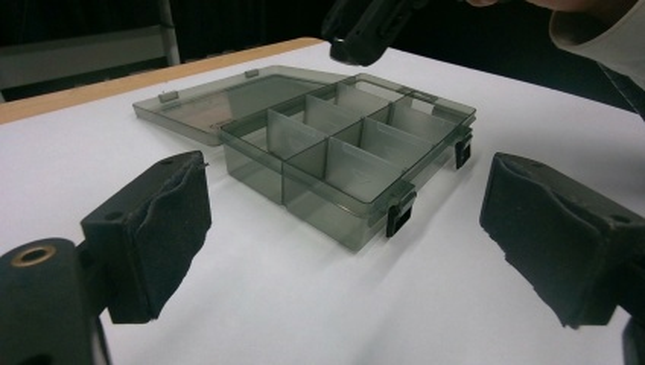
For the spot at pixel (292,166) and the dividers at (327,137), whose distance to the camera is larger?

The dividers at (327,137)

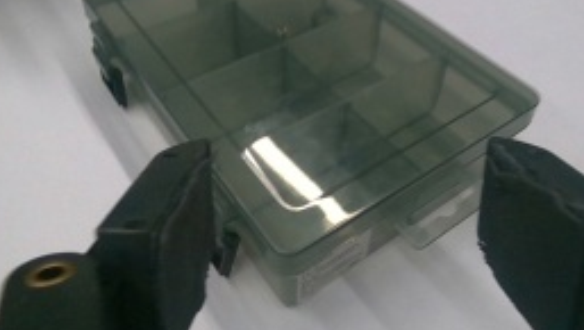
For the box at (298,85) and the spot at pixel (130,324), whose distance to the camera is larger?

The box at (298,85)

